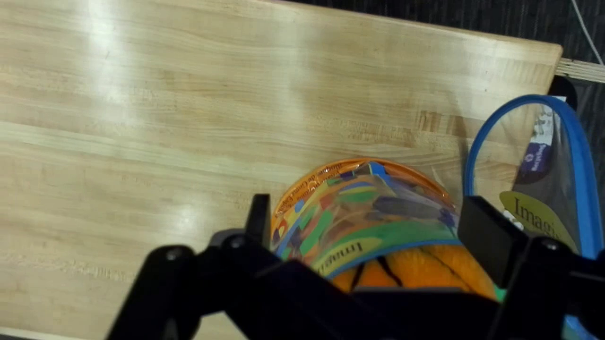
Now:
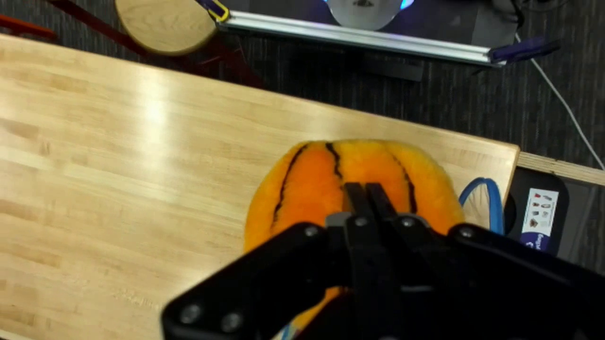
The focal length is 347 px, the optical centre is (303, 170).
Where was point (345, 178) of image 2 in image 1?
moved
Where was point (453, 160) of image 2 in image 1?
[476, 71]
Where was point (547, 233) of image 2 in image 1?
[549, 142]
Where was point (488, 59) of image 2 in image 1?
out of view
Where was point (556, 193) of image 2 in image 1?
[562, 100]
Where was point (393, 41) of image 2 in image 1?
out of view
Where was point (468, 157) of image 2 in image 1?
[495, 66]
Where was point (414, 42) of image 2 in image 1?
out of view
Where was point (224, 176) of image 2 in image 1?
[171, 116]
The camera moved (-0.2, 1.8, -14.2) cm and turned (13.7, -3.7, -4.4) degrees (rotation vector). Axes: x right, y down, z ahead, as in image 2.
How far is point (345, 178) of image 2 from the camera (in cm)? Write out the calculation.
Match in image 1: it moved, so can't triangulate
Estimated depth ≈ 17.4 cm
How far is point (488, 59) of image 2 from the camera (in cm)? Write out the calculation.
Match in image 1: out of view, so can't triangulate
Estimated depth ≈ 63.2 cm
